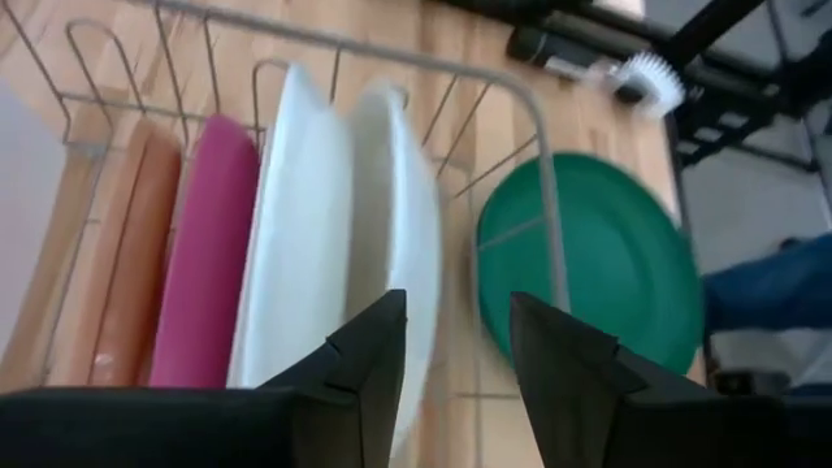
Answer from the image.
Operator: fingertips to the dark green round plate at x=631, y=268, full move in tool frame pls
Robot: right: 21.1 cm, down: 12.5 cm and forward: 30.8 cm
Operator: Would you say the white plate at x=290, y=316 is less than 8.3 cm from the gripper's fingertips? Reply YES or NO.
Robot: YES
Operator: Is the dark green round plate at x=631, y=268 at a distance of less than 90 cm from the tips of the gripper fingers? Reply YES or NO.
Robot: YES
